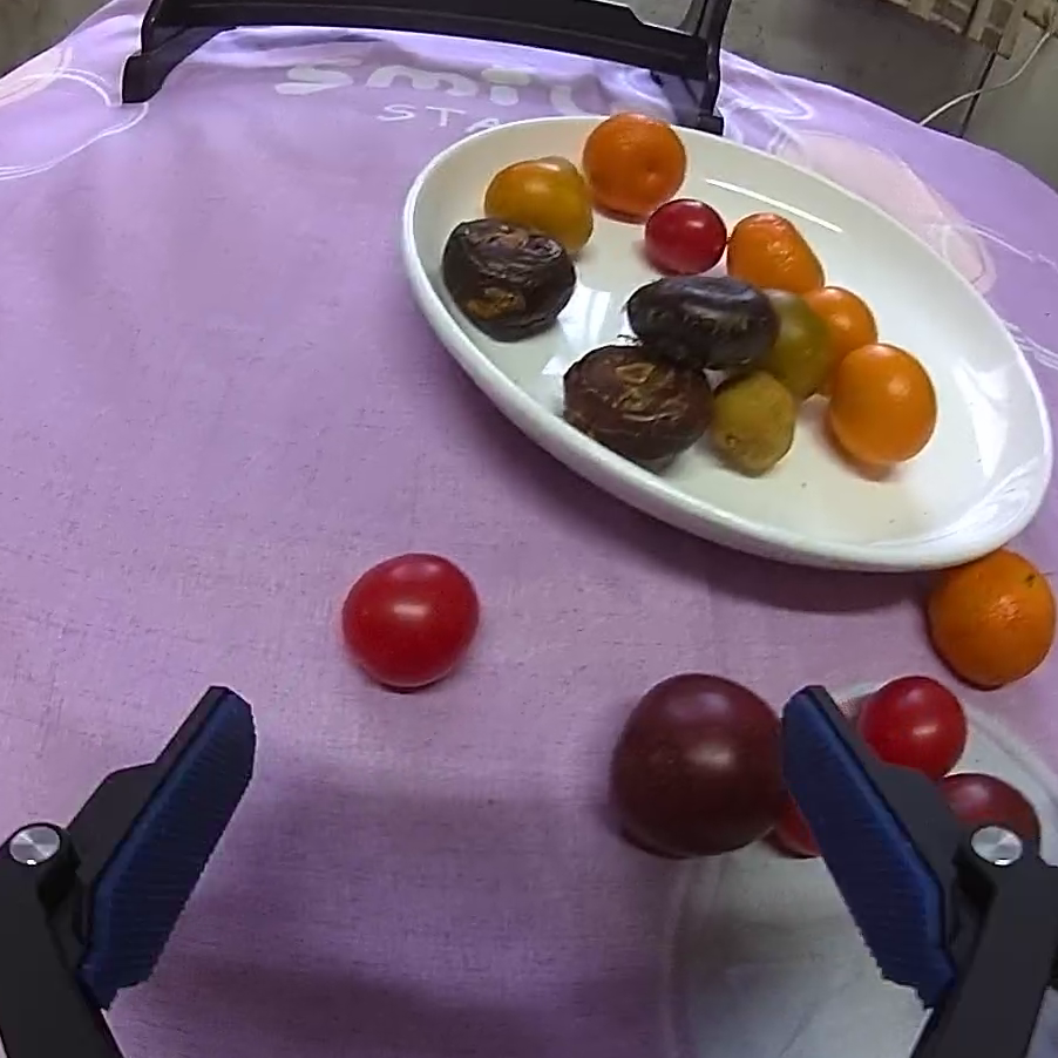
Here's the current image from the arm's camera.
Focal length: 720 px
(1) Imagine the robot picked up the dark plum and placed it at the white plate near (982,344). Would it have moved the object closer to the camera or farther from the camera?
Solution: Farther.
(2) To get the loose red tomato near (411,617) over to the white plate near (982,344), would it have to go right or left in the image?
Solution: Right.
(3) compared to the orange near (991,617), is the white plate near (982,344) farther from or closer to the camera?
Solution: Farther.
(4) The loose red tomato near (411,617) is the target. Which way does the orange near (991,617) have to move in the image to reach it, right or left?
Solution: Left.
